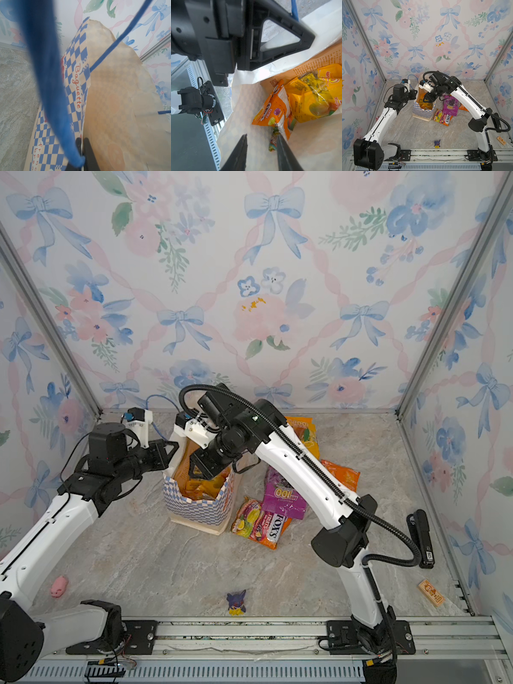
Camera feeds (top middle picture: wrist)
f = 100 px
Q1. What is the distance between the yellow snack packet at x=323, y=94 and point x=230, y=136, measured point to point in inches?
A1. about 9.0 inches

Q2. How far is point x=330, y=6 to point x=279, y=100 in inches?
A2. about 6.4 inches

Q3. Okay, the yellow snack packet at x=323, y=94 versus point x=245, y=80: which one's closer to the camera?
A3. point x=245, y=80

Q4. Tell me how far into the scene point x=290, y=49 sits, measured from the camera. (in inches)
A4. about 4.3 inches

